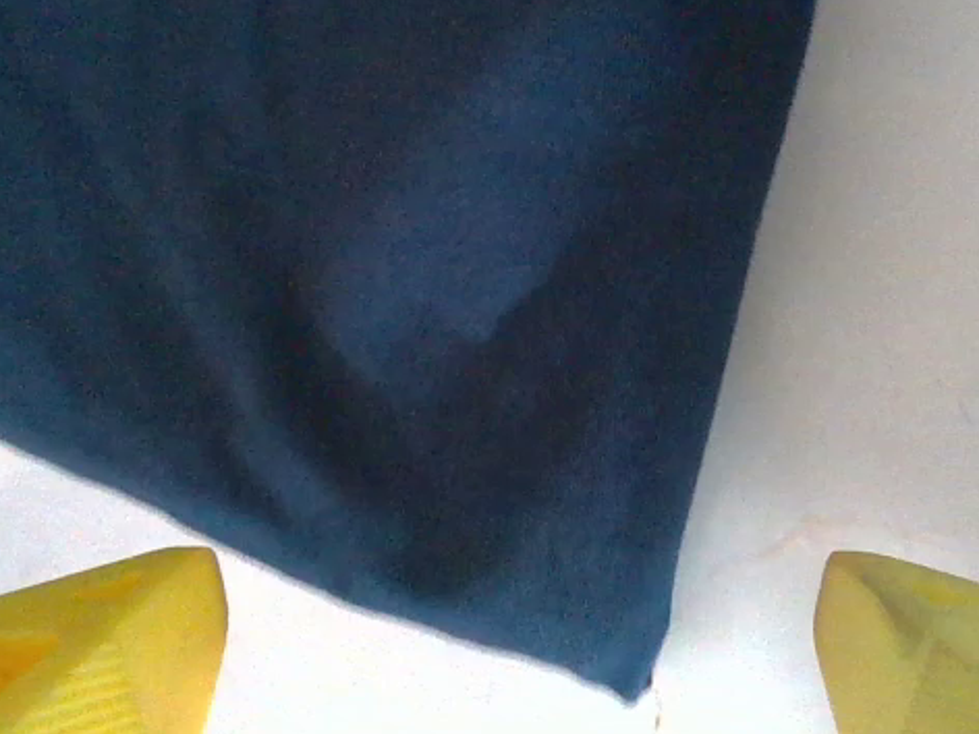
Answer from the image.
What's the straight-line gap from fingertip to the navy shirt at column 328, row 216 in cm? I estimate 13.2 centimeters.
